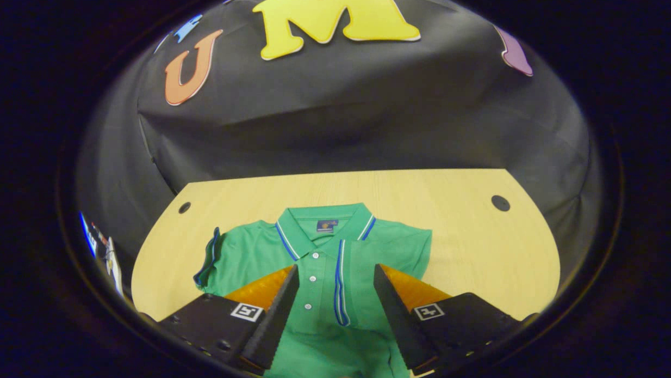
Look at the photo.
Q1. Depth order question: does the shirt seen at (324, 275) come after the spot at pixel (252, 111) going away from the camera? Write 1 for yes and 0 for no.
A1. 0

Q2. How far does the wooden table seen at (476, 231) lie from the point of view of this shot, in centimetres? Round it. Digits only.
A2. 23

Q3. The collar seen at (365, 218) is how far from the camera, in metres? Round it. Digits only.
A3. 0.29

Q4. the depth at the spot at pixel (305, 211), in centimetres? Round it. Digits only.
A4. 33

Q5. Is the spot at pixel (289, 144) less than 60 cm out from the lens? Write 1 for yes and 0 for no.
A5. 1

